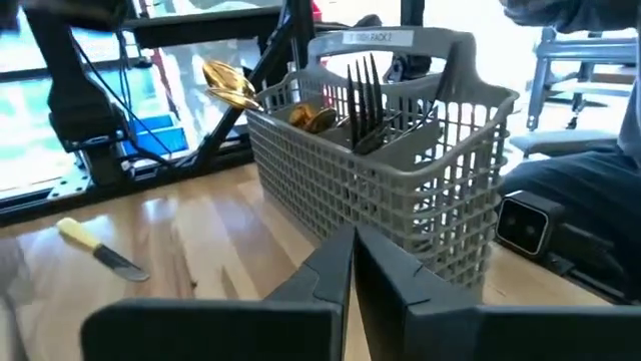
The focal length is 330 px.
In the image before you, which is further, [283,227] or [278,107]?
[278,107]

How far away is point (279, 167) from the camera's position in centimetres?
36.6

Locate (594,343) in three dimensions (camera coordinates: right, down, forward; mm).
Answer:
(30, 18, 35)

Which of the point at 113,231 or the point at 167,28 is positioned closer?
the point at 113,231

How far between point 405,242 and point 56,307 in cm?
32.5

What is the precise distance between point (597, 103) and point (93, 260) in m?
3.335

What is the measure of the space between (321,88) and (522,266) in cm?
29.3

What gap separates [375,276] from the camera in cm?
7.6

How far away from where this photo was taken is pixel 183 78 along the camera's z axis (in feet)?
6.957

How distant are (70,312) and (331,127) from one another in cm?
29.2

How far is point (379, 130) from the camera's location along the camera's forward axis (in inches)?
9.03

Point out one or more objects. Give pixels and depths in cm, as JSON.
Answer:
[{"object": "cream-handled knife", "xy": [100, 249], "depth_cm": 37.6}]

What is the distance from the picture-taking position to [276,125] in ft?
1.055

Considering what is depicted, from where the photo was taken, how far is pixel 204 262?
342 millimetres

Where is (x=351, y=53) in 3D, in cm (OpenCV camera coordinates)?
(2.8, -13.3, 33.2)

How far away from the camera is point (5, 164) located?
8.160 feet

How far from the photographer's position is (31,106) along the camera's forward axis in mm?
2447

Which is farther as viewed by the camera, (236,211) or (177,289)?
(236,211)
